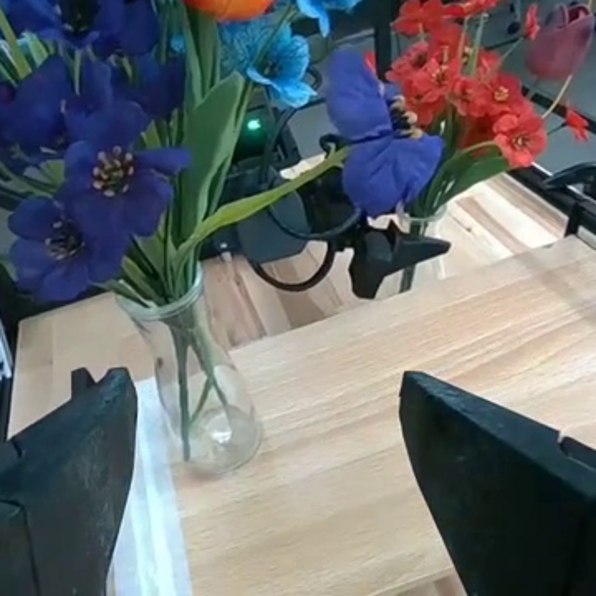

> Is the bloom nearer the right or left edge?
left
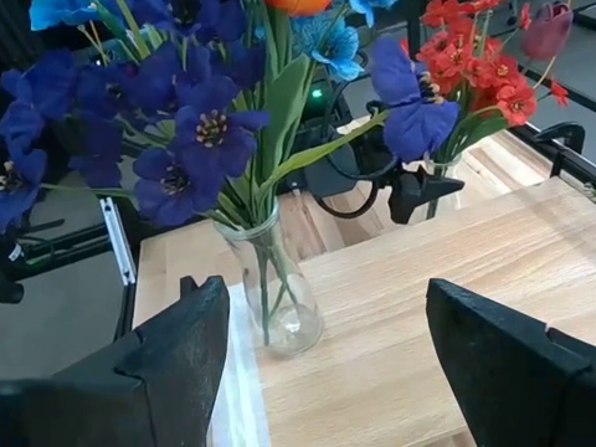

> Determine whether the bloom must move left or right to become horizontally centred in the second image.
right
